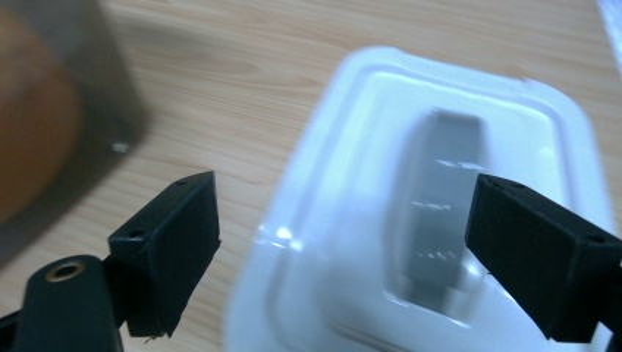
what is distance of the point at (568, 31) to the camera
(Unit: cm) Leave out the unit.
28.4
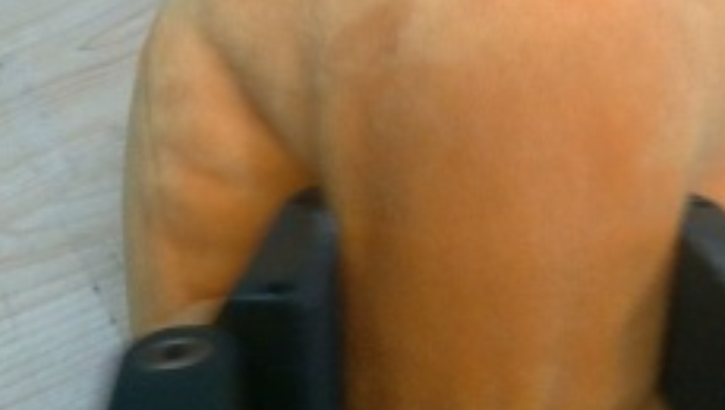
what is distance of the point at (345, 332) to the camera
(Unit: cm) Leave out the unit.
8.8
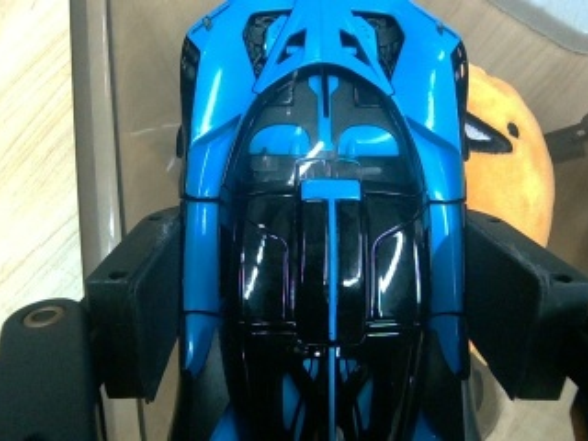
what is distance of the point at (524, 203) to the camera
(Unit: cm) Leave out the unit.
14.3
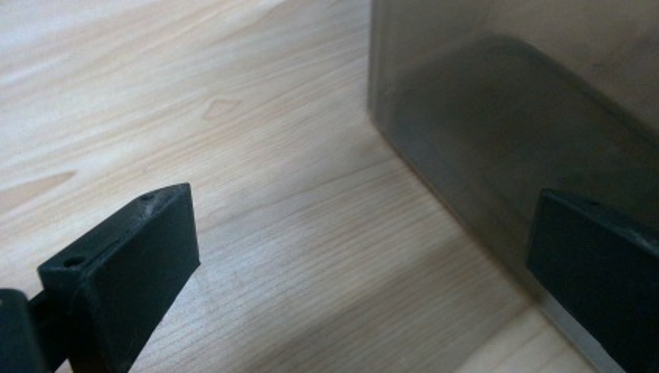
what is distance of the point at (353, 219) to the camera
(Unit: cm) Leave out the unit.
14.9
